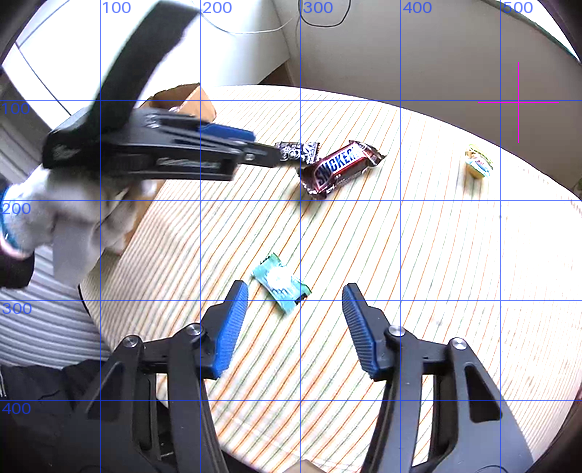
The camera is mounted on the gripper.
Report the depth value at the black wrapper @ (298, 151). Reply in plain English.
Roughly 21.6 cm from the viewpoint.
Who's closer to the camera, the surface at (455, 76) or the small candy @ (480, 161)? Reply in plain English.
Pretty sure it's the small candy @ (480, 161).
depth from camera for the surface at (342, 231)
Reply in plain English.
I'd say 18.0 cm.
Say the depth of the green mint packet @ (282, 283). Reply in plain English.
17.0 cm.
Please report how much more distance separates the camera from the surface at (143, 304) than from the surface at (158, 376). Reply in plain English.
My estimate is 3.8 cm.
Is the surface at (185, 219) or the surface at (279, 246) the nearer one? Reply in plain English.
Pretty sure it's the surface at (279, 246).
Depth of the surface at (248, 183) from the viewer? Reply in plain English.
The camera is 22.3 cm from the surface at (248, 183).
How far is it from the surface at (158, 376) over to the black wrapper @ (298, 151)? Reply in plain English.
Best guess: 26.9 cm.
